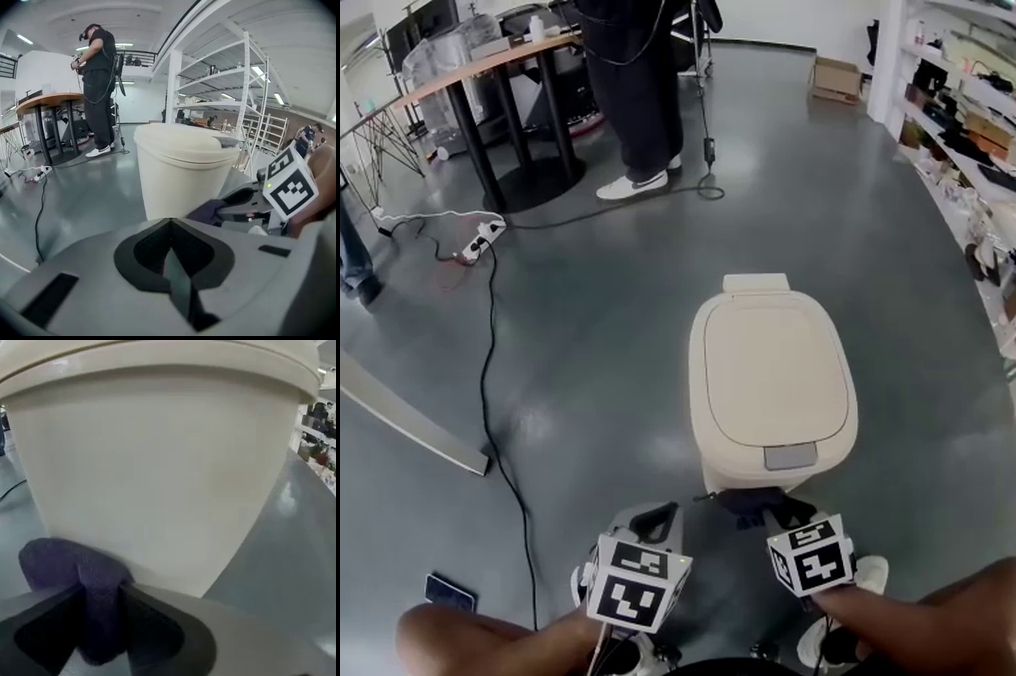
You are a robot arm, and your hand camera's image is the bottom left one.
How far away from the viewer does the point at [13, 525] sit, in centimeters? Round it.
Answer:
40
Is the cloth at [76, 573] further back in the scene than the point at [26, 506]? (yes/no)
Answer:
no
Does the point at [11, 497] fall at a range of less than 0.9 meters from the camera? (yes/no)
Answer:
yes
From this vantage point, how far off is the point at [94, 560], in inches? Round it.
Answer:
4
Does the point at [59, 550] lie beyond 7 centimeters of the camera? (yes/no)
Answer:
yes
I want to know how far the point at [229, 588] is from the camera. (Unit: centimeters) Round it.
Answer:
41
